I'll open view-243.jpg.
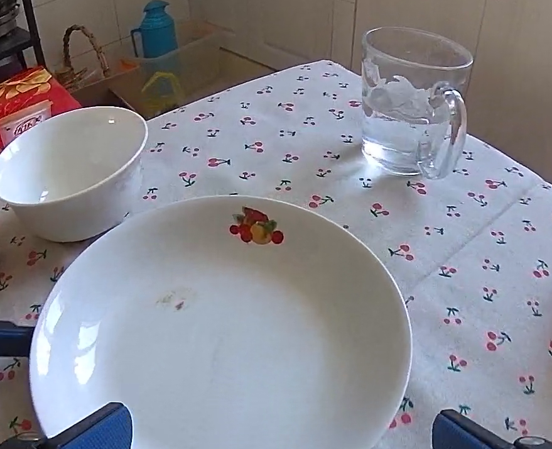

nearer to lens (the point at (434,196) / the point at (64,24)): The point at (434,196).
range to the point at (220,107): 43.0 cm.
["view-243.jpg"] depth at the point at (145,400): 21.4 cm.
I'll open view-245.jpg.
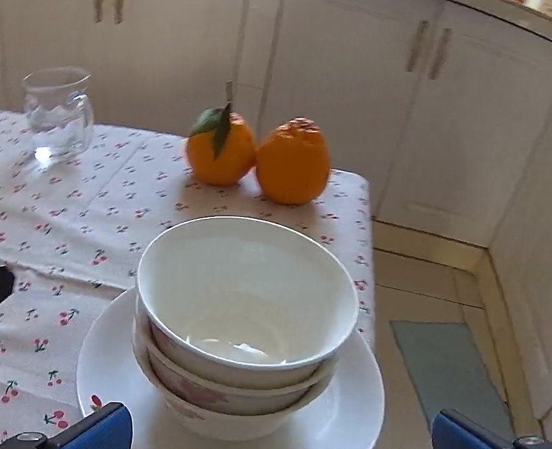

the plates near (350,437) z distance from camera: 24.4 cm.
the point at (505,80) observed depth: 108.8 cm.
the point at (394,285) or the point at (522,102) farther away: The point at (394,285).
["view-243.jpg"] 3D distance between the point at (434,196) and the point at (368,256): 12.3 cm.
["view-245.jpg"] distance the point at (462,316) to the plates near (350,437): 112.4 cm.
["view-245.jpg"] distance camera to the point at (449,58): 109.0 cm.
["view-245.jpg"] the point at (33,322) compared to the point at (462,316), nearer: The point at (33,322).
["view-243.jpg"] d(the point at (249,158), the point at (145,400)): 21.0 cm.
